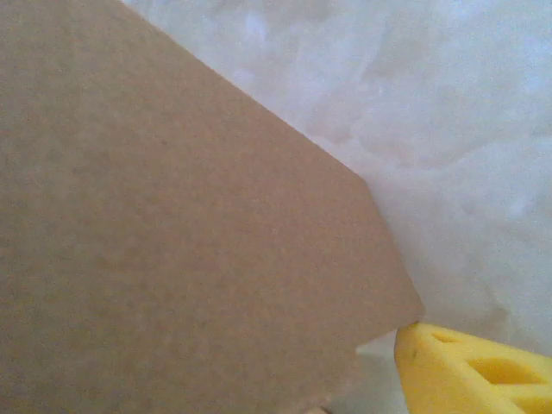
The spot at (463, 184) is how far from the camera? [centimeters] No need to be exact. around 10 centimeters
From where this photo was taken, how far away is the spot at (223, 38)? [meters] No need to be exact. around 0.16 meters
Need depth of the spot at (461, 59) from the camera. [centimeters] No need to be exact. around 10 centimeters
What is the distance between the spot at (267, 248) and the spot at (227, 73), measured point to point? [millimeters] around 118 millimeters
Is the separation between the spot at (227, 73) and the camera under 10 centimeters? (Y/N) N
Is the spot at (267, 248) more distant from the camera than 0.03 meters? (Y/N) Y
